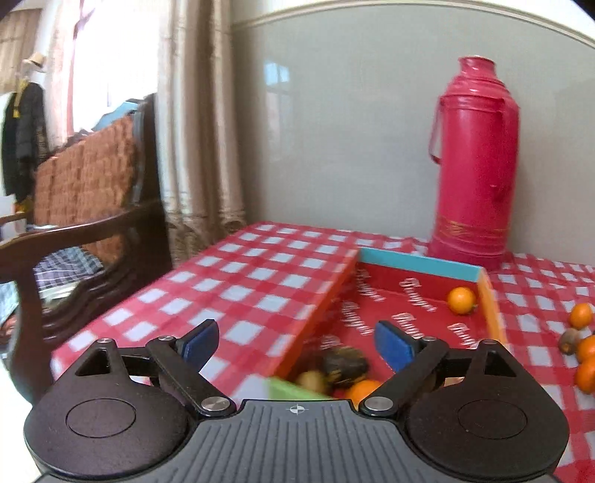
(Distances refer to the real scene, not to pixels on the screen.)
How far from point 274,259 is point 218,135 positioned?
348 millimetres

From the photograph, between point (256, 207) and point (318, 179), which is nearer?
point (318, 179)

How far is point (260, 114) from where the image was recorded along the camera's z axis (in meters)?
0.614

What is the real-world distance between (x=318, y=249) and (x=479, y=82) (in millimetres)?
406

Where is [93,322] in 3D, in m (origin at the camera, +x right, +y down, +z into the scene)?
(-0.272, 0.087, 0.289)

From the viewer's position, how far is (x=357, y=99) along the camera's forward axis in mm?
510

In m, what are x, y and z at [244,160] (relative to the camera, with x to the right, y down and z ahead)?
(-0.137, -0.250, 0.679)

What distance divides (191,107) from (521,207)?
2.471 feet

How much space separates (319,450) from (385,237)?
1.753 feet

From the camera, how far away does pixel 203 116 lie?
1.854ft

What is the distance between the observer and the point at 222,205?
25.84 inches

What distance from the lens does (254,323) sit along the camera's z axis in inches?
12.08

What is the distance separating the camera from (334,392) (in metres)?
0.195

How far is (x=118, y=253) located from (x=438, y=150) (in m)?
0.844

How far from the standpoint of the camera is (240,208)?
677 millimetres

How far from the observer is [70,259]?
737 mm

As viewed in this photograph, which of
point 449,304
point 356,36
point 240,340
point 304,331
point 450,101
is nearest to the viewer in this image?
point 304,331

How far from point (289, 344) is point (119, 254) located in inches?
28.12

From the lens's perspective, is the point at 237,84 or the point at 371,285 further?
the point at 237,84

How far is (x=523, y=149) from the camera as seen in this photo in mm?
392

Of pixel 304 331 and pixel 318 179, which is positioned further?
pixel 318 179

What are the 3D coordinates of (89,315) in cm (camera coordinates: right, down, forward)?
(-50.9, 14.1, 52.6)

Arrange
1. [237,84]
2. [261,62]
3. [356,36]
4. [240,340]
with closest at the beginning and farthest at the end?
1. [240,340]
2. [356,36]
3. [261,62]
4. [237,84]
